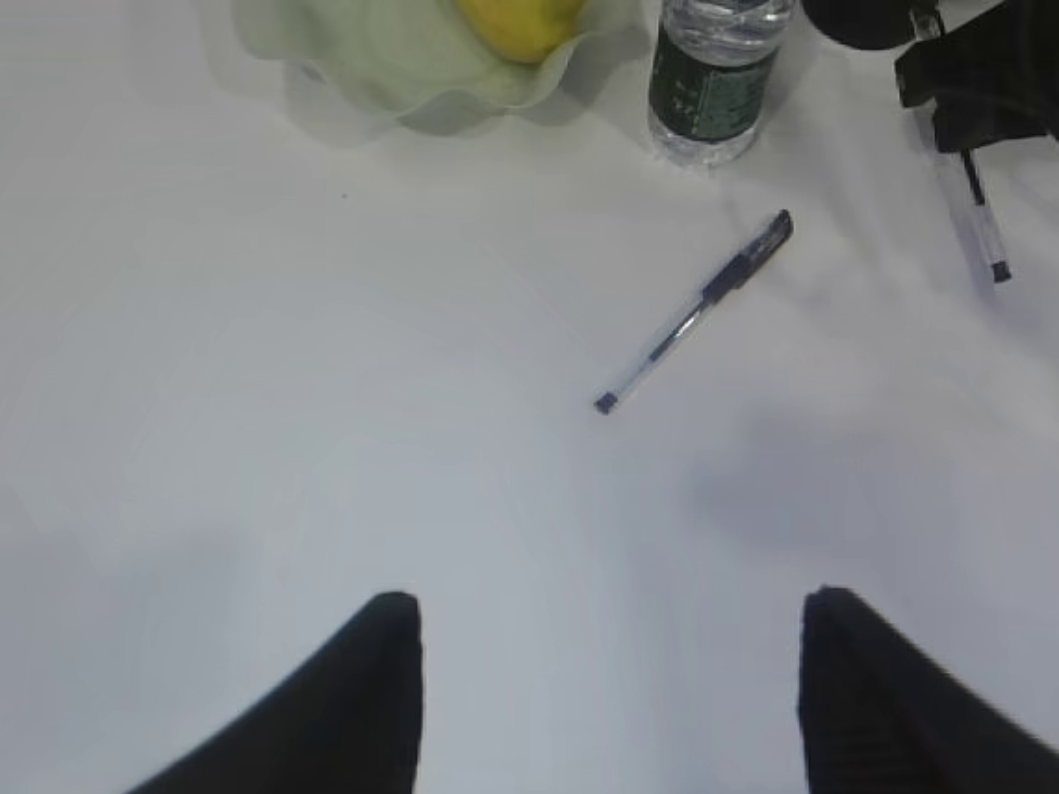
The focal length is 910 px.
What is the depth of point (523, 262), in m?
0.47
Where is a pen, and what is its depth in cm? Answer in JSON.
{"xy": [748, 260], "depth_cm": 47.2}
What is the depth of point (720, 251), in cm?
48.0
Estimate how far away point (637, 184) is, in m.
0.49
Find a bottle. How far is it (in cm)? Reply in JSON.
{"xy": [718, 45], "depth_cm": 41.5}
